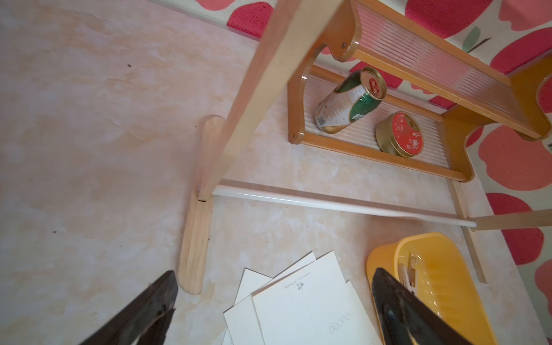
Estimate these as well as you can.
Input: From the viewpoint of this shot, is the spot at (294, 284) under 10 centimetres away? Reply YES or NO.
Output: NO.
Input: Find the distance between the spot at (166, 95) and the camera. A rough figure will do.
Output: 29 centimetres.
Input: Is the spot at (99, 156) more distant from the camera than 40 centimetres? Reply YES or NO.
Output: NO.
